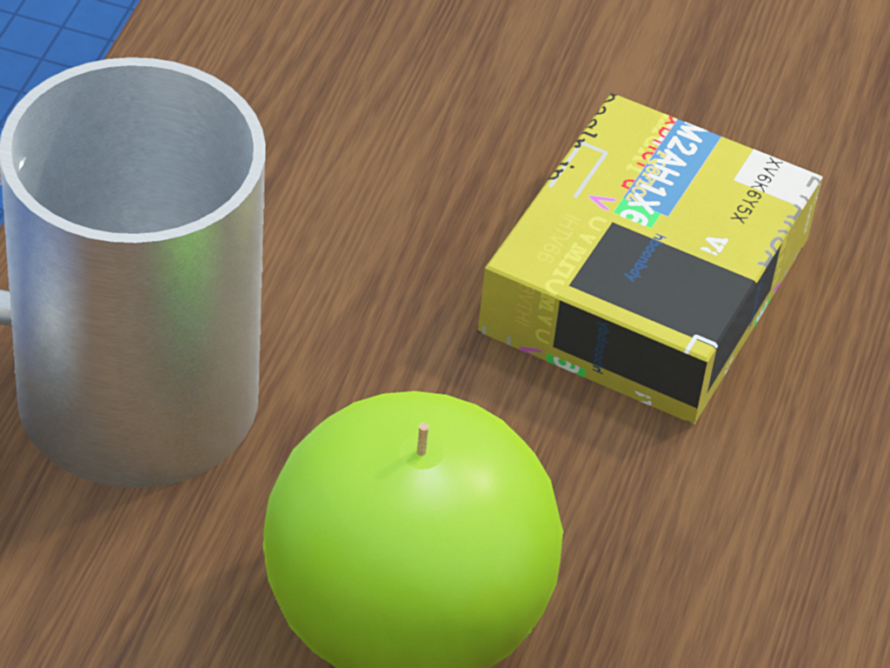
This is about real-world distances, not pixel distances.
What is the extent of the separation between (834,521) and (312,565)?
0.560 feet

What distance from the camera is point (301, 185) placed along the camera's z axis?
865mm

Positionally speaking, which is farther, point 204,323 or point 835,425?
point 835,425

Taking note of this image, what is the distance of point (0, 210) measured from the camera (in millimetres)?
1911

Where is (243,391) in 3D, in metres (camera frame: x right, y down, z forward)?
(-0.057, 0.016, 0.779)

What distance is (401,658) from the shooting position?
0.702m

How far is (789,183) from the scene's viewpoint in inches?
33.03

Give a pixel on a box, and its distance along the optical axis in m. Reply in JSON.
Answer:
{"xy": [648, 257], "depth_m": 0.814}

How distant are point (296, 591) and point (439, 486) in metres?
0.046

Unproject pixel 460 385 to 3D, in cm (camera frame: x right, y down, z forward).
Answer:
(0.4, 1.5, 81.4)

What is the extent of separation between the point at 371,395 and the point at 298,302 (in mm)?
42

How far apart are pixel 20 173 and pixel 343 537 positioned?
140 mm

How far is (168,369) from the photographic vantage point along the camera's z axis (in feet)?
2.445

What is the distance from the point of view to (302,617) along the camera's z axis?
2.326ft

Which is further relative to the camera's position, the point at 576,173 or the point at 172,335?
the point at 576,173

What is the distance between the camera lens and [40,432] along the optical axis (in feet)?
2.558

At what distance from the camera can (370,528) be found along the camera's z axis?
692 mm

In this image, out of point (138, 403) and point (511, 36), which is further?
point (511, 36)
